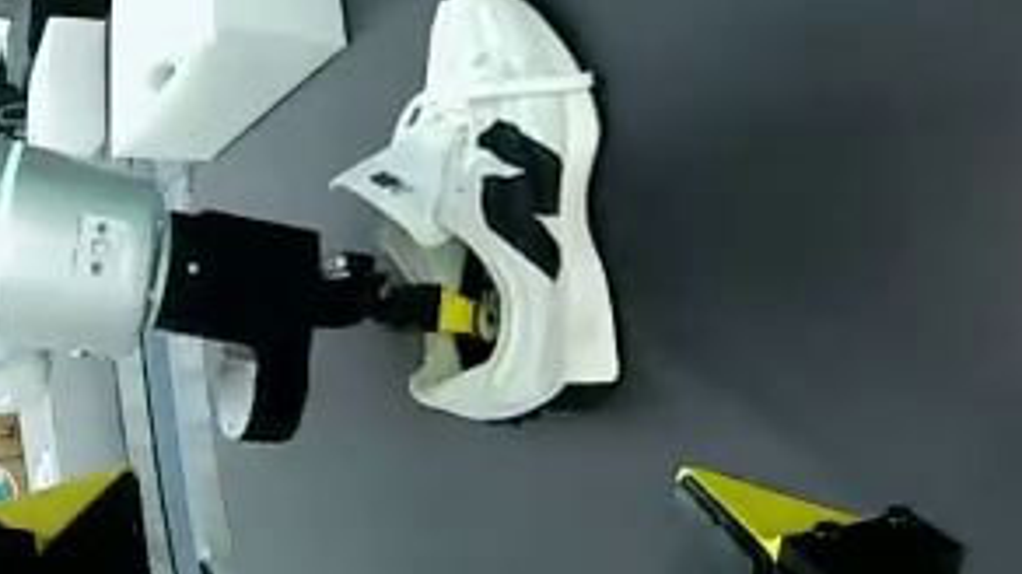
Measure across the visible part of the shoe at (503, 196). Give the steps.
Physical span ≈ 13.8 cm
Edges: (386, 241), (592, 162)
Span in the image = √((592 - 386)² + (241 - 162)²) = 221 px
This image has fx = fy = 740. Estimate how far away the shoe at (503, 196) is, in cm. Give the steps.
Depth = focal length × physical span / span in the image = 740 × 13.8 / 221 = 46.2 cm
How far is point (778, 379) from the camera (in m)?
0.352
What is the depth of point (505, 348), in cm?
40.9
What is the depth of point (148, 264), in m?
0.319
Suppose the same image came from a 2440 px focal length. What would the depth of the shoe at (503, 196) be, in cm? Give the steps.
Depth = focal length × physical span / span in the image = 2440 × 13.8 / 221 = 152.4 cm
